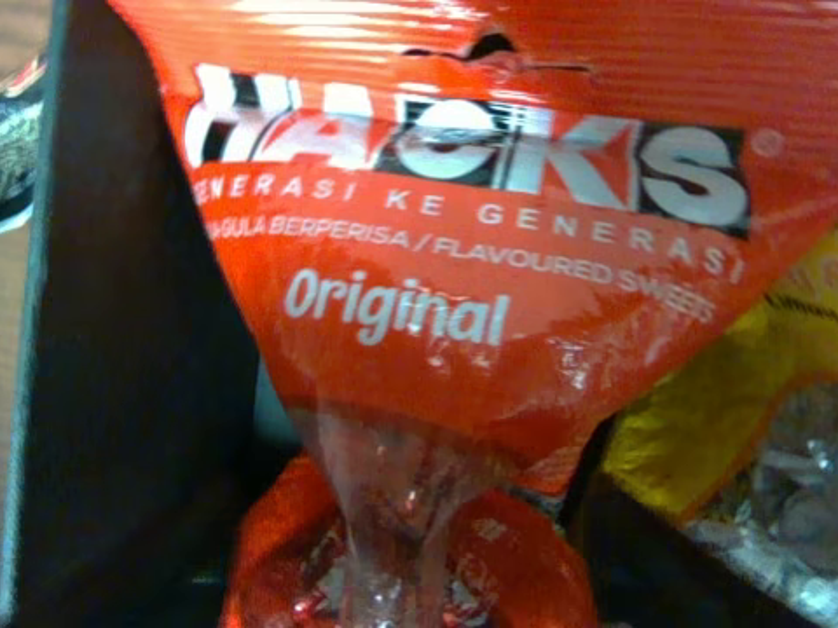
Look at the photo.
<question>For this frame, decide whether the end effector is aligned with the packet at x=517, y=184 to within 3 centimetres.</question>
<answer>No.</answer>
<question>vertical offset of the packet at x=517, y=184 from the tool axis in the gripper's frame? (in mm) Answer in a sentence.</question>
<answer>In the gripper's own frame, the vertical correction needed to align with the packet at x=517, y=184 is 54 millimetres up.</answer>
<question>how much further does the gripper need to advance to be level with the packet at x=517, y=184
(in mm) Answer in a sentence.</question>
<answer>Only counting the approach direction, the packet at x=517, y=184 is forward of the fingertip plane by 9 millimetres.</answer>
